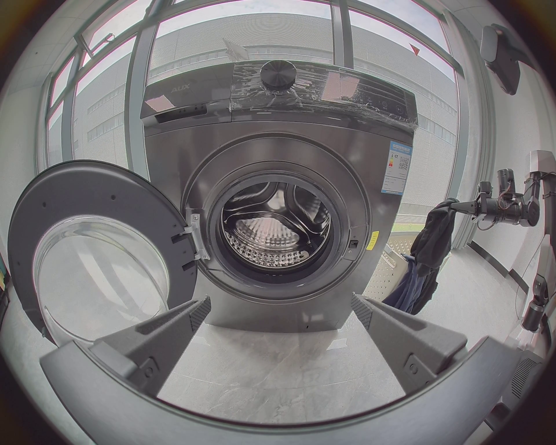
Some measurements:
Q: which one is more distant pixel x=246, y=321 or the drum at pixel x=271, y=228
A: The drum at pixel x=271, y=228 is deeper.
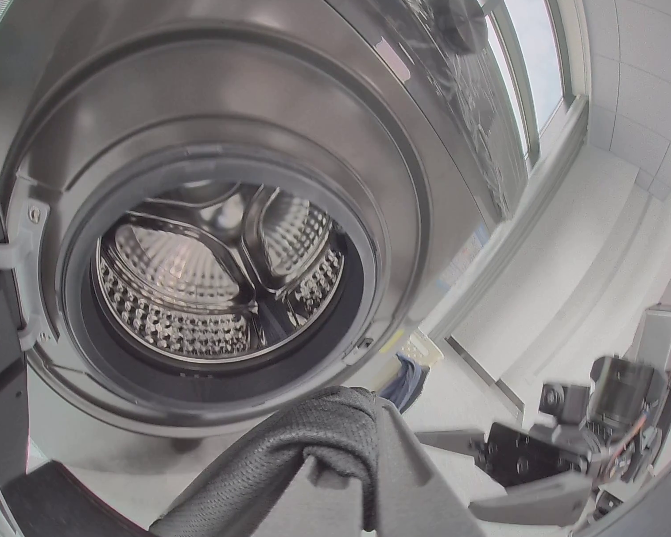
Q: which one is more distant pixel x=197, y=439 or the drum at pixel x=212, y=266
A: The drum at pixel x=212, y=266 is deeper.
